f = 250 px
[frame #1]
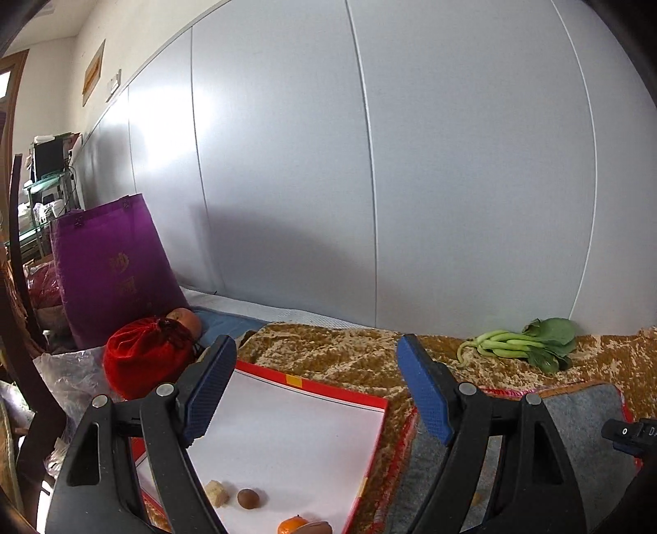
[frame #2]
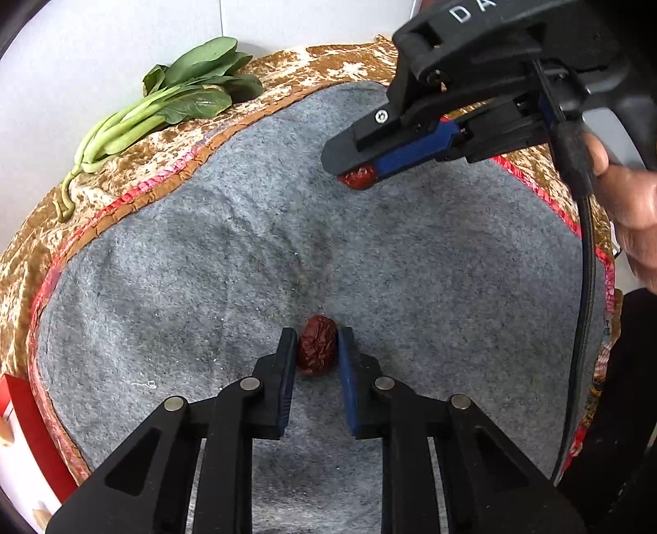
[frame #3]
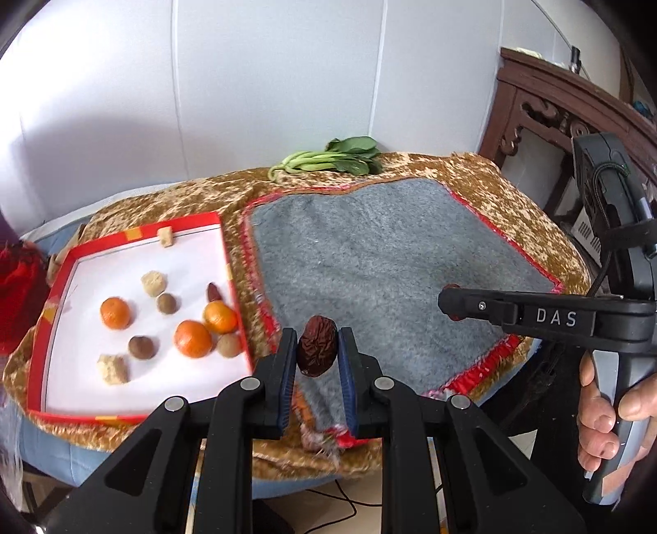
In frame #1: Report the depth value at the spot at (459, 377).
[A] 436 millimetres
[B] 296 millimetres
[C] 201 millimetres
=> [B] 296 millimetres
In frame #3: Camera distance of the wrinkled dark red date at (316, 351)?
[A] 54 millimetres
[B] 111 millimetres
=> [B] 111 millimetres
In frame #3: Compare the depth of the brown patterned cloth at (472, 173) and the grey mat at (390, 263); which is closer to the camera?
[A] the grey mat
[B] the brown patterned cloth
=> [A] the grey mat
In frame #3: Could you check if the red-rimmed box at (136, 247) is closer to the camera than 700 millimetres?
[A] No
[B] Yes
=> [B] Yes
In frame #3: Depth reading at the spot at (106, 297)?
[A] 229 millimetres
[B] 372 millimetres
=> [A] 229 millimetres
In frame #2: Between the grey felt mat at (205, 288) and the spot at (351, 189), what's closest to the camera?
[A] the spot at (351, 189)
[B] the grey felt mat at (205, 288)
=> [B] the grey felt mat at (205, 288)
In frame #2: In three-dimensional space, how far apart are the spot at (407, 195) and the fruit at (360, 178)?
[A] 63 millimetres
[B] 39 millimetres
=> [A] 63 millimetres
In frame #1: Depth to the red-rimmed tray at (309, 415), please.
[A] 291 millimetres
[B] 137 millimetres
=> [A] 291 millimetres
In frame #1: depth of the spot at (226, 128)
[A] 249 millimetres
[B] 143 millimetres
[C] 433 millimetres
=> [C] 433 millimetres
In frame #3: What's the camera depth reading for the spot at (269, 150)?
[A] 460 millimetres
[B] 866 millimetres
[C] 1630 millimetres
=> [A] 460 millimetres
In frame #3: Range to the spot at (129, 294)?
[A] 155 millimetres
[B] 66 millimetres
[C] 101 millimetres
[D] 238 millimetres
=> [D] 238 millimetres
